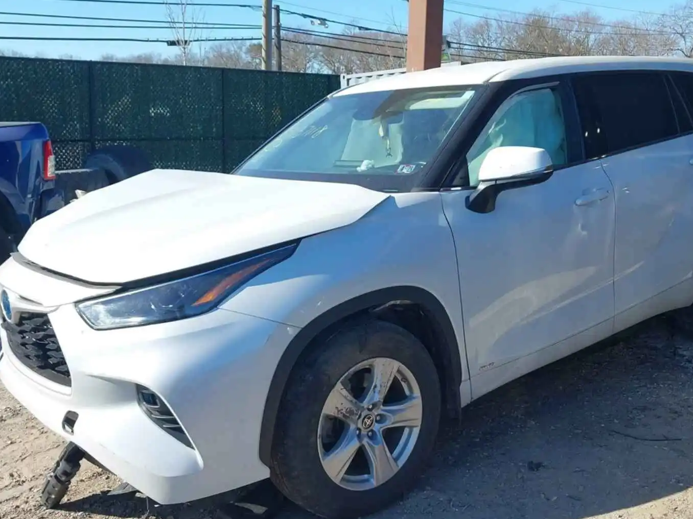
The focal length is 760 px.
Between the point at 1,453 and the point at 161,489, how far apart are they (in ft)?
5.32

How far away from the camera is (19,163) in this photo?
673cm

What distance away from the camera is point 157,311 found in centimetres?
264

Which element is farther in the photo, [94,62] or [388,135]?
[94,62]

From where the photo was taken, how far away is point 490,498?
3204 millimetres

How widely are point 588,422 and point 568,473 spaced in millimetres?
573

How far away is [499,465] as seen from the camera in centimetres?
349

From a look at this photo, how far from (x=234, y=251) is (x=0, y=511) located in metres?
1.61

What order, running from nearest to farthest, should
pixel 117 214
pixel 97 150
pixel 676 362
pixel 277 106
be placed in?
pixel 117 214 < pixel 676 362 < pixel 97 150 < pixel 277 106

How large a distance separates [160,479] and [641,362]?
326 centimetres

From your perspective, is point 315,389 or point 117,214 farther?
point 117,214

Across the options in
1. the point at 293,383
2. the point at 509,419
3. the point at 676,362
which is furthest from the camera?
the point at 676,362

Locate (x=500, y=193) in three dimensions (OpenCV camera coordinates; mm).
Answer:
(696, -300, 3403)

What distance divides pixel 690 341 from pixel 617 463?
5.92 ft

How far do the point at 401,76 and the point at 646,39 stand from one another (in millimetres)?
55824

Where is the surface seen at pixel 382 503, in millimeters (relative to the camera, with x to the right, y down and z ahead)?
(145, 993, 3072)

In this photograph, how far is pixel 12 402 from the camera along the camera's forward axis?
4.47m

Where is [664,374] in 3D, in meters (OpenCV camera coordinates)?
(1.92, 0.70, 4.50)

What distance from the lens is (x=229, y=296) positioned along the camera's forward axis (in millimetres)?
2663

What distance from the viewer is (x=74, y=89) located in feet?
35.4

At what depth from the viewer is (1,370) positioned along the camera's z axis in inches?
133

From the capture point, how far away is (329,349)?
9.31ft
